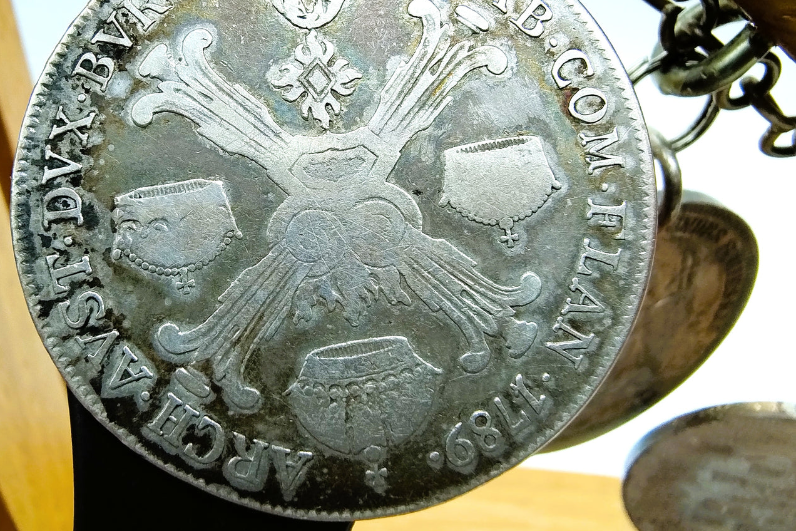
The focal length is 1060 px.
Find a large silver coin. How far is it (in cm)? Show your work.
Pixel: (333, 204)
Opposite edges: (17, 177), (649, 236)
Apparent size = √((649 - 17)² + (236 - 177)²) = 635 px
True size ≈ 3.9 cm
Depth = focal length · true size / apparent size = 1060 · 3.9 / 635 = 6.5 cm
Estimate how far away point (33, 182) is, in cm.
6.4
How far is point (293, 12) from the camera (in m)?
0.065
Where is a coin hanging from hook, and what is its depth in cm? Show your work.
Pixel: (675, 314)
Opposite edges: (568, 446), (736, 215)
Apparent size = √((736 - 568)² + (446 - 215)²) = 286 px
True size ≈ 2.5 cm
Depth = focal length · true size / apparent size = 1060 · 2.5 / 286 = 9.3 cm
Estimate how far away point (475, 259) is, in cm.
6.5
